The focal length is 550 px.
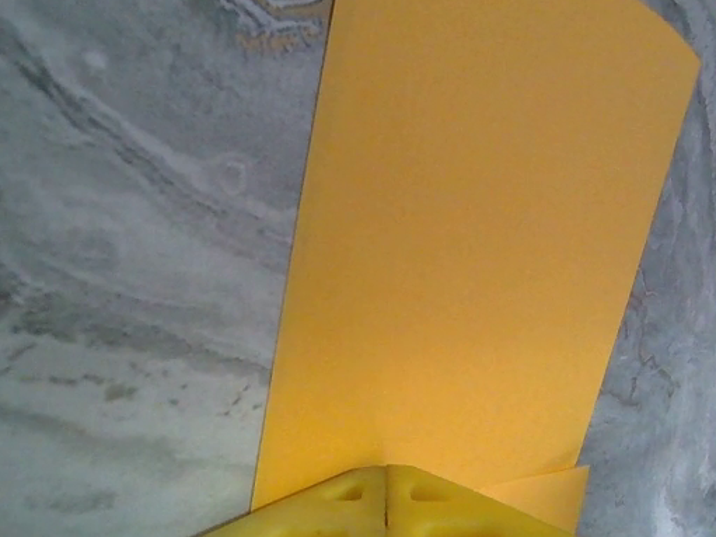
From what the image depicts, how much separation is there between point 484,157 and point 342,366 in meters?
0.042

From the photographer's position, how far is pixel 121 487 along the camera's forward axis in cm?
6.0

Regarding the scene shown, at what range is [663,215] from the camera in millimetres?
160

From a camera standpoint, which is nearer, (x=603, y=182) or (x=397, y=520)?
(x=397, y=520)

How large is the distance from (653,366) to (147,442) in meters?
0.183

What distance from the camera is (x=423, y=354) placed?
92mm

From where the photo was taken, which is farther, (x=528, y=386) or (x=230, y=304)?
(x=528, y=386)

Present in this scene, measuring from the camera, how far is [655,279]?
16.9 centimetres

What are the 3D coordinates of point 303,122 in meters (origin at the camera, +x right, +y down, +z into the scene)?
(-0.006, -0.017, 0.066)

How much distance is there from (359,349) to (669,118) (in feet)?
0.384

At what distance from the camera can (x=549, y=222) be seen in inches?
4.39

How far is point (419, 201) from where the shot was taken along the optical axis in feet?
0.271

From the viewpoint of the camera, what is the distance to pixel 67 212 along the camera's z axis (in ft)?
0.167

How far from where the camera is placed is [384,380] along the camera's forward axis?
0.086 m

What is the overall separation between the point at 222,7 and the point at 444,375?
0.068 m

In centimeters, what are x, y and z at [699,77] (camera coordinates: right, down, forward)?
(9.8, -5.5, 15.5)

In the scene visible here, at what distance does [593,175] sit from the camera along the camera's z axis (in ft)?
0.395

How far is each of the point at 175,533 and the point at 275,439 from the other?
16mm

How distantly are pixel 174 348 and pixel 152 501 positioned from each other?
0.019 meters

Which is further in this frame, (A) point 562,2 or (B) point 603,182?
(B) point 603,182

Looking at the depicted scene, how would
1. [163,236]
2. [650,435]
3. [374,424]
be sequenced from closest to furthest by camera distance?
[163,236] < [374,424] < [650,435]

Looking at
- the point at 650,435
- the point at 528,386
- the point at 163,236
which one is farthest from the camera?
the point at 650,435

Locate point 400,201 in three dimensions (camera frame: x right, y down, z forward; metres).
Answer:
(0.006, -0.010, 0.080)
